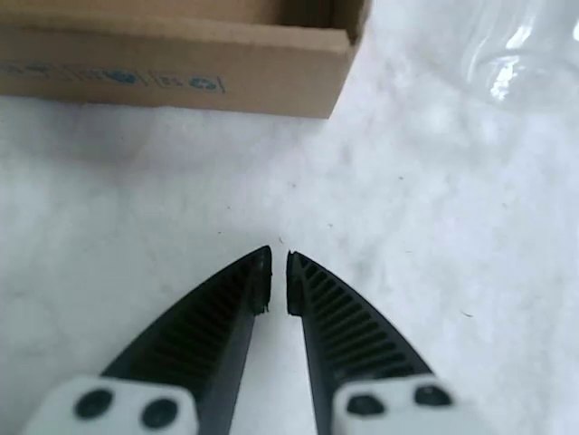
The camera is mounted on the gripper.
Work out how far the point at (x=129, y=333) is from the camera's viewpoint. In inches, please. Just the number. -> 5.7
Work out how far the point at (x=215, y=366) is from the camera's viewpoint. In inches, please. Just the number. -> 3.4
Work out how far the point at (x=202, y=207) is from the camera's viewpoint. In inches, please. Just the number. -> 5.8
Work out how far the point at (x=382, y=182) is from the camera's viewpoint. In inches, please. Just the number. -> 5.8
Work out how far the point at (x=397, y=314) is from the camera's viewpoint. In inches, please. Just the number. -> 5.6
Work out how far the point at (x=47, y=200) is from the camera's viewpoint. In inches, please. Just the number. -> 5.8
